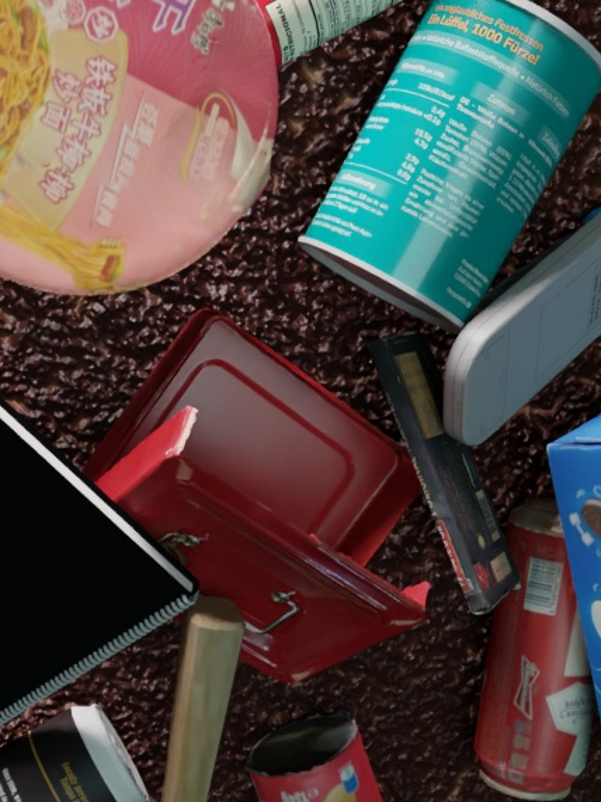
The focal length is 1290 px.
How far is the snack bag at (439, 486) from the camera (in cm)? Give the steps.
Opposite edges: (391, 335), (498, 602)
True span ≈ 15.4 cm
Span in pixels = √((498 − 391)² + (602 − 335)²) = 288 px
Depth = focal length × true span ÷ span in pixels = 1290 × 15.4 ÷ 288 = 69.0 cm
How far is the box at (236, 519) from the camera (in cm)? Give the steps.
Opposite edges: (130, 401), (418, 625)
True span ≈ 19.3 cm
Span in pixels = √((418 − 130)² + (625 − 401)²) = 365 px
Depth = focal length × true span ÷ span in pixels = 1290 × 19.3 ÷ 365 = 68.2 cm
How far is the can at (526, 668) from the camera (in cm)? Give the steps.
Opposite edges: (551, 500), (509, 796)
True span ≈ 17.5 cm
Span in pixels = √((551 − 509)² + (796 − 500)²) = 299 px
Depth = focal length × true span ÷ span in pixels = 1290 × 17.5 ÷ 299 = 75.5 cm
